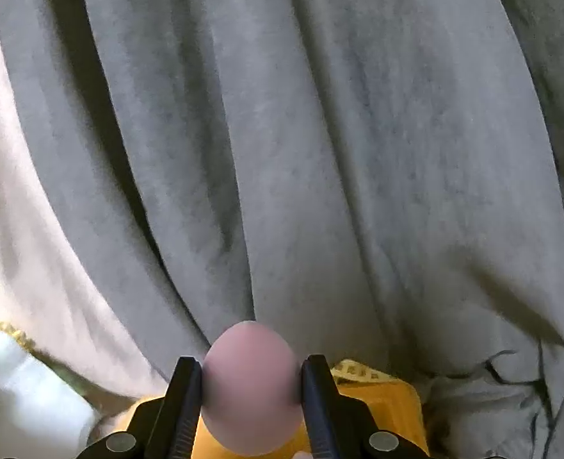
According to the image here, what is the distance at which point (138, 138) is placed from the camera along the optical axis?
34.2 cm

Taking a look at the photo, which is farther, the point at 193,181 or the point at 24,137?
the point at 24,137

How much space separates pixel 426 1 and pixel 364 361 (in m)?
0.33

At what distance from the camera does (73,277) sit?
474mm

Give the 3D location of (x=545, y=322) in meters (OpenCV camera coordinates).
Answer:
(0.232, 0.074, 0.282)

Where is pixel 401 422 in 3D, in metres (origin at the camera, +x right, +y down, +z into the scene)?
(0.110, 0.169, 0.312)

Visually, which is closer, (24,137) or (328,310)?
(328,310)

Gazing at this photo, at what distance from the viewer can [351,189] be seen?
1.268 feet

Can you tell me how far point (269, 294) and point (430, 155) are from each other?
0.617ft

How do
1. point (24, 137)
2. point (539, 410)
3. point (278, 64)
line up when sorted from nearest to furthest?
point (278, 64) < point (539, 410) < point (24, 137)

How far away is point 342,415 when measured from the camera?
0.09m

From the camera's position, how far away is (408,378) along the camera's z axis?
449mm

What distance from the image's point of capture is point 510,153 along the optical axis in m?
0.25

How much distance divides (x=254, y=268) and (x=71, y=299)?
0.28 metres

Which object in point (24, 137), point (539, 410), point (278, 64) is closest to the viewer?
point (278, 64)

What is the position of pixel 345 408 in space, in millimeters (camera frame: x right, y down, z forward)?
(16, 43, 88)

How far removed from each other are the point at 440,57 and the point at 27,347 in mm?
545

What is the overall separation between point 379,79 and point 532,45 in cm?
14.0

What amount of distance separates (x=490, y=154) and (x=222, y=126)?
246 mm

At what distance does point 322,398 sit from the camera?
9.1 cm

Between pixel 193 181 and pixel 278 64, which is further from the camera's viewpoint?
pixel 193 181

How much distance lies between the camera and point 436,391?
16.49 inches

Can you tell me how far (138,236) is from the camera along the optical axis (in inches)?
14.42
